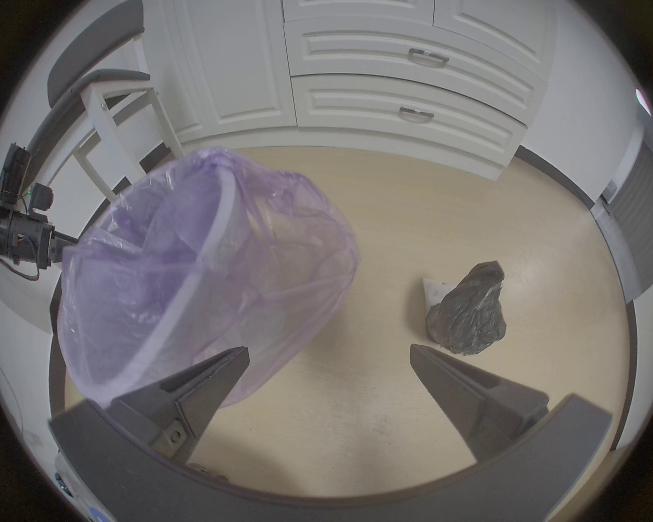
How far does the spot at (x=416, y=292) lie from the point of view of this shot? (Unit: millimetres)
About 307 millimetres

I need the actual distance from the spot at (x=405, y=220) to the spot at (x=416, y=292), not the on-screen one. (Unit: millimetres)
About 181 millimetres

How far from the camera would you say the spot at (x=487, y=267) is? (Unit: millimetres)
About 156 millimetres

